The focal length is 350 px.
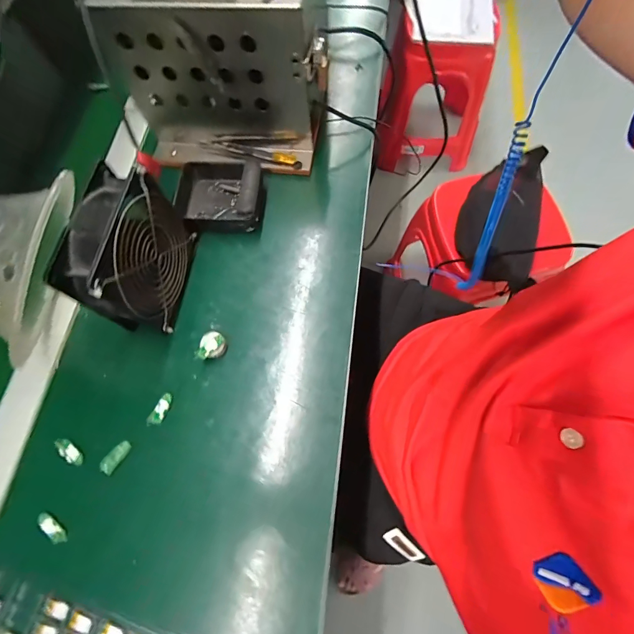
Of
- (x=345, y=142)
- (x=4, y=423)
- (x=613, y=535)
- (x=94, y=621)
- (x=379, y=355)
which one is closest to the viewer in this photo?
(x=613, y=535)

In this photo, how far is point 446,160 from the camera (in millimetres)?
1271

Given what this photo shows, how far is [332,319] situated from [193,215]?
214 mm

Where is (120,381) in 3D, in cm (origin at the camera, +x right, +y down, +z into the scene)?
(-19.7, 6.5, 34.8)

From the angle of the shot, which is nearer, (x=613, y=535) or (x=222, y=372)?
(x=613, y=535)

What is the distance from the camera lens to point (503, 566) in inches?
8.99

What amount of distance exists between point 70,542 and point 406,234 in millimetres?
912

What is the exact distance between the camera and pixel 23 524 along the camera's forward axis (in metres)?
0.305

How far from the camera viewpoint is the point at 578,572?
0.186 meters

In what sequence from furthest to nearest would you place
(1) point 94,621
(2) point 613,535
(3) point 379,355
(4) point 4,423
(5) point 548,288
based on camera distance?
(3) point 379,355
(4) point 4,423
(1) point 94,621
(5) point 548,288
(2) point 613,535

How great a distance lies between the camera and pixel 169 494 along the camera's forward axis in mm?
314

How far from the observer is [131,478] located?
1.050ft

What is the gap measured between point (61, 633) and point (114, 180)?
374 millimetres

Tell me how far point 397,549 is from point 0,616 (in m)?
0.436

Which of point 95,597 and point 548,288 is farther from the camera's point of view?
point 95,597

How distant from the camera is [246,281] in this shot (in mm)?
378

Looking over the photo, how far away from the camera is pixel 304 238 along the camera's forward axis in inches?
15.55

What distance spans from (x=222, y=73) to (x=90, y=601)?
490 millimetres

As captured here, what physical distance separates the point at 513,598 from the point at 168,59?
522 mm

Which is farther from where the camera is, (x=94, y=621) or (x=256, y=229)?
(x=256, y=229)

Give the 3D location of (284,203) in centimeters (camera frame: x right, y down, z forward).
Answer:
(-3.9, -13.7, 41.8)

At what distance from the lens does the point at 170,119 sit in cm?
41.6

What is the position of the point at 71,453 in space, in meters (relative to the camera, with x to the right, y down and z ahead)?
(-0.230, 0.128, 0.326)
